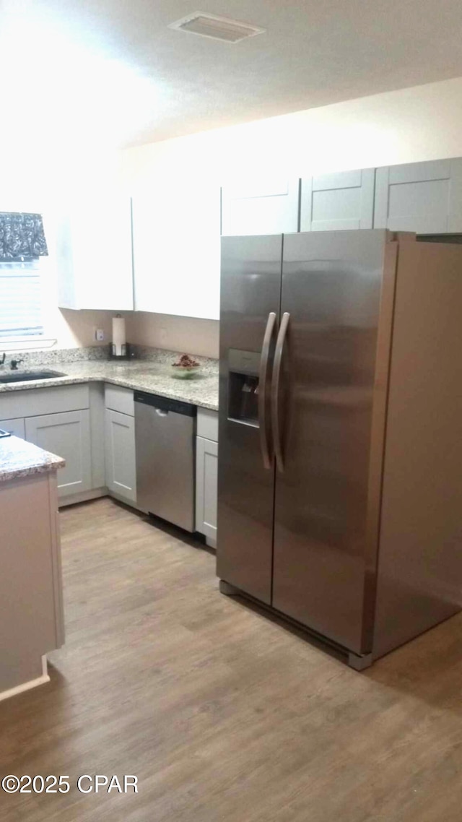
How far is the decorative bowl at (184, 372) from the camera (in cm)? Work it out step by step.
Endpoints: (171, 373), (200, 373)
Real size ≈ 19.0 cm
Apparent size = 200 − 171 = 29 px
Focal length ≈ 650 px
Depth = focal length × real size / apparent size = 650 × 19.0 / 29 = 425.9 cm
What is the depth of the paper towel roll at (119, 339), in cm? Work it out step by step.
Endpoints: (119, 316), (118, 357)
Real size ≈ 31.1 cm
Apparent size = √((119 − 118)² + (357 − 316)²) = 41 px
Depth = focal length × real size / apparent size = 650 × 31.1 / 41 = 493.0 cm
